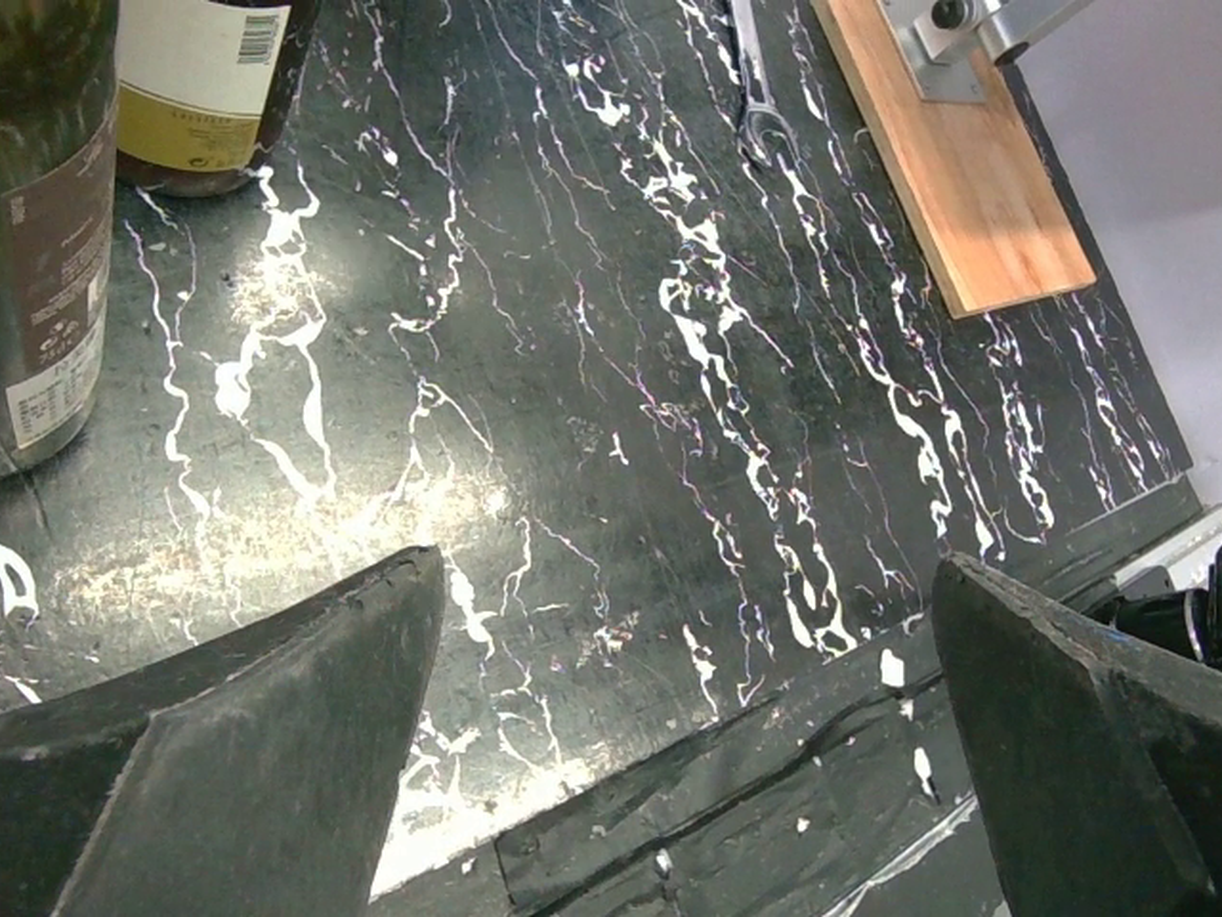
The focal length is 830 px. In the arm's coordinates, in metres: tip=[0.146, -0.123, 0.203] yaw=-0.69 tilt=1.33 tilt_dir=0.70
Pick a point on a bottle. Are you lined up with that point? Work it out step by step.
Bottle: at (6, 58)
Spot straight below the gripper: (371, 682)
Gap right in the image ~ -0.115 m
Gap up in the image ~ 0.064 m
Image right, in the arm's axes = (cos(yaw), sin(yaw)) = (cos(-0.69), sin(-0.69)) = (0.771, -0.637)
Image up, in the arm's axes = (-sin(yaw), cos(yaw)) = (0.637, 0.771)
Move = gap right * image right + gap up * image up = -0.115 * (0.771, -0.637) + 0.064 * (0.637, 0.771) = (-0.048, 0.123) m
Target = tip + move = (0.146, -0.123) + (-0.048, 0.123) = (0.098, 0.000) m
Distance to move = sqrt((-0.048)**2 + 0.123**2) = 0.132 m
Lined up (within 0.02 m)? 0.132 >= 0.02, so no
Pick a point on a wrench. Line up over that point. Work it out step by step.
Wrench: at (760, 115)
Spot straight below the gripper: (371, 682)
Gap right in the image ~ 0.183 m
Gap up in the image ~ 0.366 m
Image right, in the arm's axes = (cos(yaw), sin(yaw)) = (cos(-0.69), sin(-0.69)) = (0.771, -0.637)
Image up, in the arm's axes = (-sin(yaw), cos(yaw)) = (0.637, 0.771)
Move = gap right * image right + gap up * image up = 0.183 * (0.771, -0.637) + 0.366 * (0.637, 0.771) = (0.374, 0.166) m
Target = tip + move = (0.146, -0.123) + (0.374, 0.166) = (0.520, 0.043) m
Distance to move = sqrt(0.374**2 + 0.166**2) = 0.409 m
Lined up before the move (within 0.02 m)? 0.409 >= 0.02, so no
